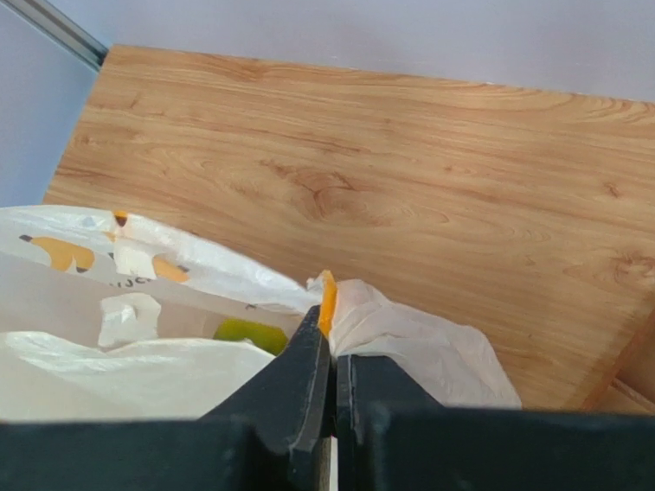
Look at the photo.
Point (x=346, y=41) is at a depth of 0.58 m.
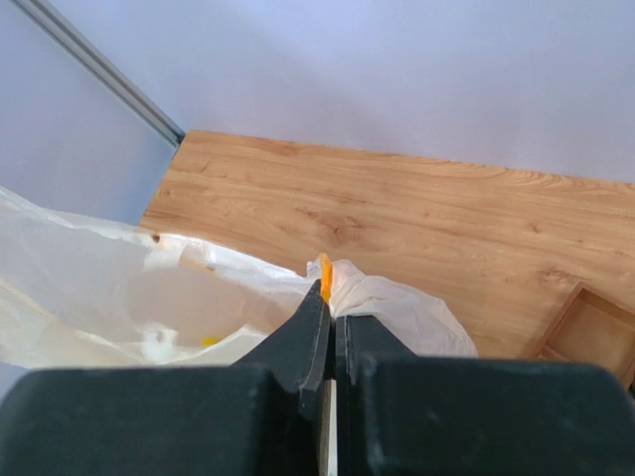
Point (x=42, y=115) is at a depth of 0.72 m.
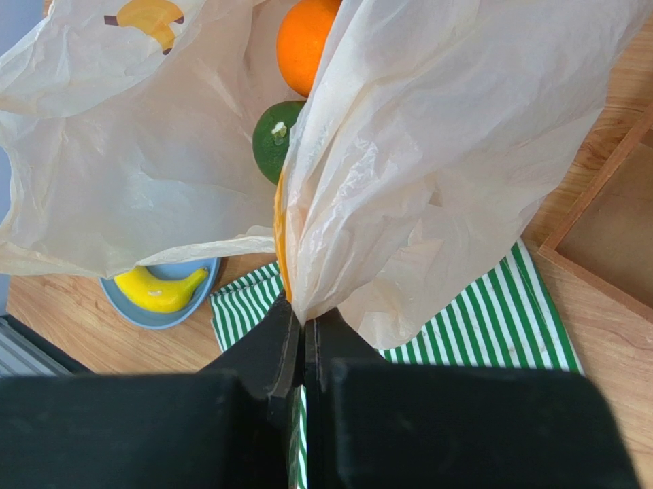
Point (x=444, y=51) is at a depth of 0.12 m.
